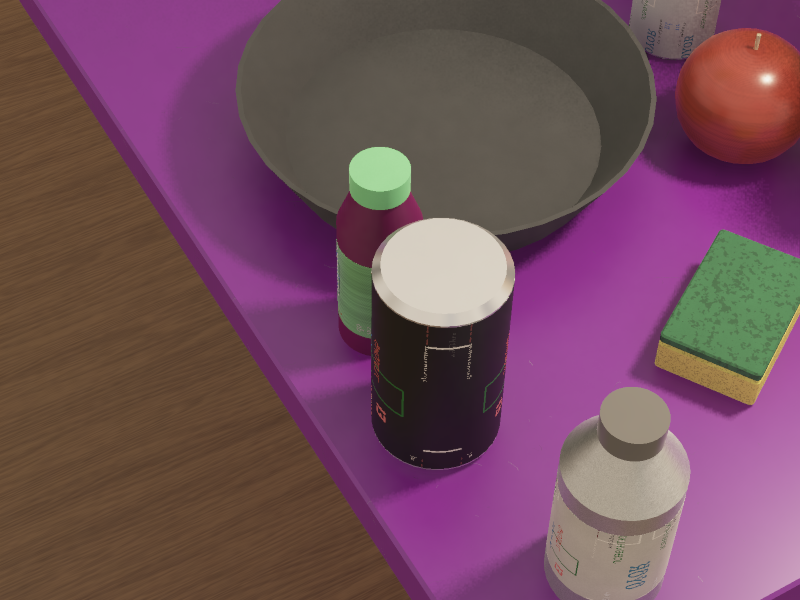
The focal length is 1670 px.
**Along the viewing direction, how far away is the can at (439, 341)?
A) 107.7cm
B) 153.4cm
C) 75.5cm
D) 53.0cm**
C) 75.5cm

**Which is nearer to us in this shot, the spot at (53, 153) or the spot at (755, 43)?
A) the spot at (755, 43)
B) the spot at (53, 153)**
A) the spot at (755, 43)

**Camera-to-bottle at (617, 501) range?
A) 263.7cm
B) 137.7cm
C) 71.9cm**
C) 71.9cm

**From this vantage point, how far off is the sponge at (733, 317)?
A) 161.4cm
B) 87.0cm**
B) 87.0cm

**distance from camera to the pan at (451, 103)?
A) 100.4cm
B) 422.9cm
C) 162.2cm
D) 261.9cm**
A) 100.4cm

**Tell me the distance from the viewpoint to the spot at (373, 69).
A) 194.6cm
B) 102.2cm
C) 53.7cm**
B) 102.2cm

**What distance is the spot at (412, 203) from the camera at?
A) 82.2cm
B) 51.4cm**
A) 82.2cm

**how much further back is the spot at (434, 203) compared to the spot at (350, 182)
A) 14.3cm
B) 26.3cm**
A) 14.3cm

